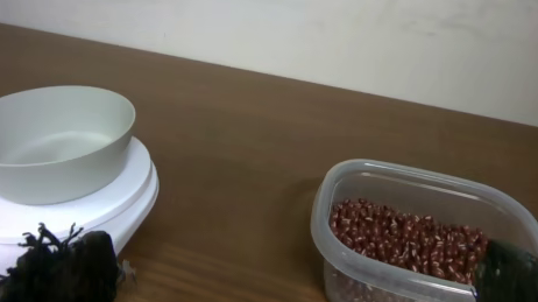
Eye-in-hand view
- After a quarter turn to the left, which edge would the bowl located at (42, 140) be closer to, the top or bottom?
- Bottom.
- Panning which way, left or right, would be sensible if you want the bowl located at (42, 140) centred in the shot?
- Left.
